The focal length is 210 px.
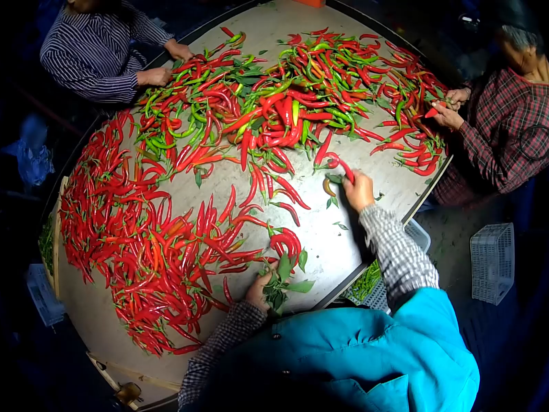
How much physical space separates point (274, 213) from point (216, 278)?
0.258 m

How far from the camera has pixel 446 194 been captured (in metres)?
0.632

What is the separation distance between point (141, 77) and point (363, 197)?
83.9 cm

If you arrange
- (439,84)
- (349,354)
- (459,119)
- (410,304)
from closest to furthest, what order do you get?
1. (349,354)
2. (410,304)
3. (459,119)
4. (439,84)

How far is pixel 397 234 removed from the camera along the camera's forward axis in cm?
38.0

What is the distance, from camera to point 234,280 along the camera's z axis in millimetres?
589

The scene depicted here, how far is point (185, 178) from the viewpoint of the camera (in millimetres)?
625

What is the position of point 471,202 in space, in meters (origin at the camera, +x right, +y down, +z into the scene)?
(0.760, -0.016, 0.546)

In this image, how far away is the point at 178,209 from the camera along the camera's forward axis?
61.9 cm

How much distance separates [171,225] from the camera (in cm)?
60.9

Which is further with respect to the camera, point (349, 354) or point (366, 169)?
point (366, 169)

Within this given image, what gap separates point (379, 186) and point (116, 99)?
0.956m

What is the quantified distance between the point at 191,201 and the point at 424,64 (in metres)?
1.118

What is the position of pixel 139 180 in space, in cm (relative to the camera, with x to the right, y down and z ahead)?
(-47.1, -9.1, 62.7)

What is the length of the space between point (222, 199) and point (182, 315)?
38.6 cm

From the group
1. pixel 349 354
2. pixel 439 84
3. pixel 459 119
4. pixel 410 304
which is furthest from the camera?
pixel 439 84

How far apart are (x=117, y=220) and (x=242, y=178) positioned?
0.488 m

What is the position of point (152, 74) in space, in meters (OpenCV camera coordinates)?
(-0.461, -0.494, 0.580)

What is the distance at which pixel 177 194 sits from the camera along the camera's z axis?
2.052 ft

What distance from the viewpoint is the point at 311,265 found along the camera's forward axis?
0.568m

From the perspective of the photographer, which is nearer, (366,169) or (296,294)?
(296,294)

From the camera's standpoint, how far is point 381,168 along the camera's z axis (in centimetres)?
58.0

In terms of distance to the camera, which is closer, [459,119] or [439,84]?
[459,119]
